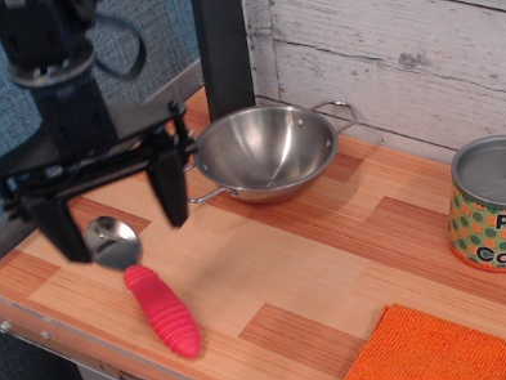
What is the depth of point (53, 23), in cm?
33.6
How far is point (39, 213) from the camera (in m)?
0.39
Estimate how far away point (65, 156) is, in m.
0.38
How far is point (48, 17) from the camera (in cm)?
33.3
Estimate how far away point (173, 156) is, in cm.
40.5
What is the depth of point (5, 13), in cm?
33.0
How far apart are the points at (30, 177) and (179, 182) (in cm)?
7.3
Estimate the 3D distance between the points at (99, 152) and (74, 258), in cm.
6.5
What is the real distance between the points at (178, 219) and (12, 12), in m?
0.14
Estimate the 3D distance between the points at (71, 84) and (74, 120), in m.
0.02
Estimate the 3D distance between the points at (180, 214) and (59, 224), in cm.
6.4
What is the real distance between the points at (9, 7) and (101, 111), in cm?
6.1
